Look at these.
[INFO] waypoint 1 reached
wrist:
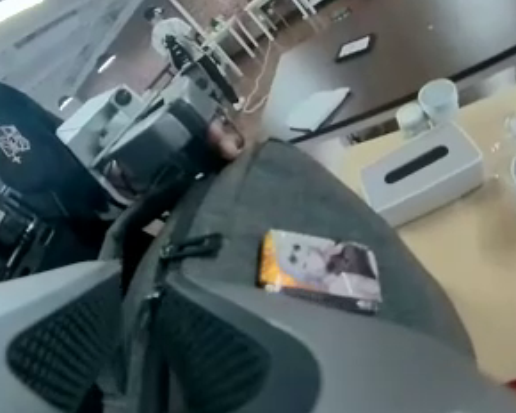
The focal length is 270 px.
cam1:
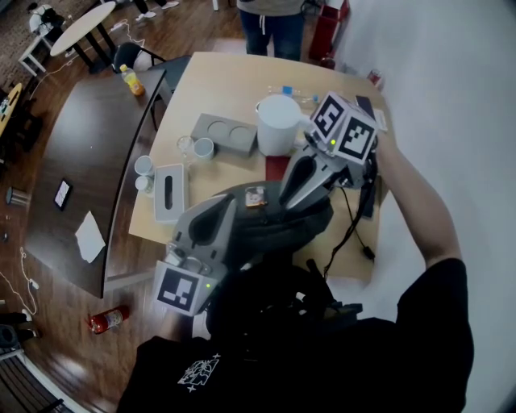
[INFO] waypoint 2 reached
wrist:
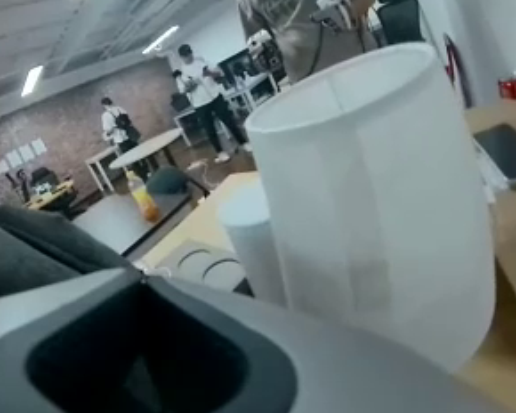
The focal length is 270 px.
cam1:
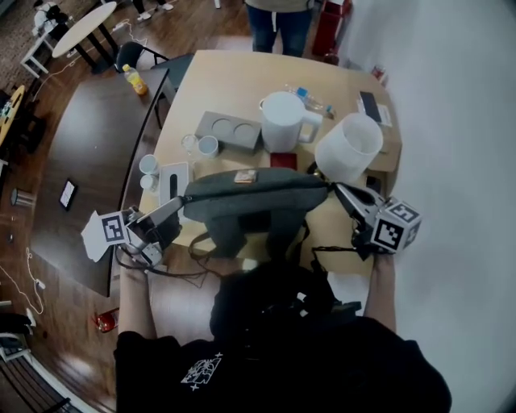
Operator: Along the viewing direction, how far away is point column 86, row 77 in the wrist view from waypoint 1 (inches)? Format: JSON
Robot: {"result_in": 135.7}
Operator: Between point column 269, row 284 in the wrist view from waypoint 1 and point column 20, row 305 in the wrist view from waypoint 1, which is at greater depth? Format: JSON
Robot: {"result": "point column 269, row 284 in the wrist view from waypoint 1"}
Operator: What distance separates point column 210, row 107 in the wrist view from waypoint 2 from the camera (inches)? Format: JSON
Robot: {"result_in": 134.8}
